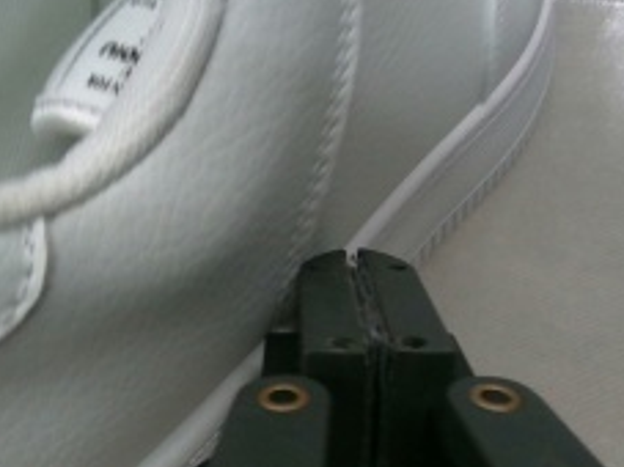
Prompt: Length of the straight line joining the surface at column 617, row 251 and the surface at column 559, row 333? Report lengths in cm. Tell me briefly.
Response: Best guess: 2.9 cm.

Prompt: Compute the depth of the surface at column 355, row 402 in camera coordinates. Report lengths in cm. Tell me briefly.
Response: Roughly 7.5 cm.

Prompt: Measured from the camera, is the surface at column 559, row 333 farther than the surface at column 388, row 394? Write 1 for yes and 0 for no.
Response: 1

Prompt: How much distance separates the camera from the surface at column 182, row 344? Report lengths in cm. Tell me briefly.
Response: Maybe 8.7 cm.

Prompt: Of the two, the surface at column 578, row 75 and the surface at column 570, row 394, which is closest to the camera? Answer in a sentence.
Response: That's the surface at column 570, row 394.

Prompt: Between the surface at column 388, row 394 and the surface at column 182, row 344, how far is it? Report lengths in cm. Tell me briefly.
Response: Looks like 3.1 cm.

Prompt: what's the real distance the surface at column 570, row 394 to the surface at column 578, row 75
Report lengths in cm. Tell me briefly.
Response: Close to 11.5 cm.

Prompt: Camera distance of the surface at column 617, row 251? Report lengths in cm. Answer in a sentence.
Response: Its depth is about 15.2 cm.

